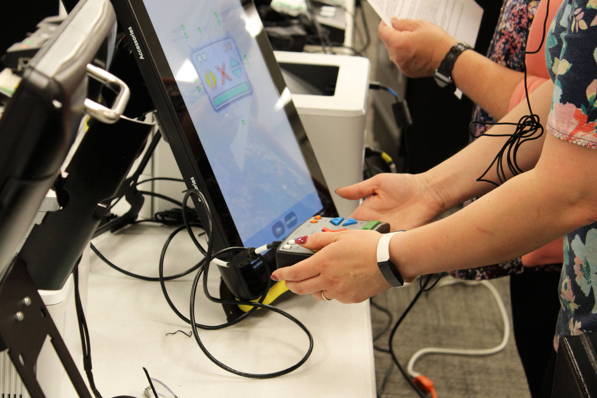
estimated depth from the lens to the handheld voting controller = 73 centimeters
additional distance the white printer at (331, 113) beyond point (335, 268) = 21 centimeters
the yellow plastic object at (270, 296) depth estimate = 76 centimeters
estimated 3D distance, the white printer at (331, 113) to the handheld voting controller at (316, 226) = 21 centimeters
